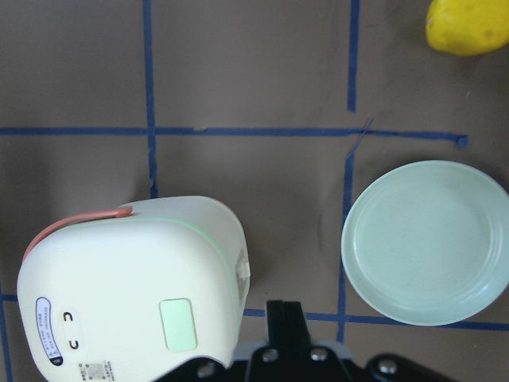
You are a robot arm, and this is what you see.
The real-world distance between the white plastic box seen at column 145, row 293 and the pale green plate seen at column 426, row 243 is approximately 30.7 cm.
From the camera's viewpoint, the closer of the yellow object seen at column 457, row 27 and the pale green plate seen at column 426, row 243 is the yellow object.
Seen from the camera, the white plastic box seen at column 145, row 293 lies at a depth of 28.8 cm.
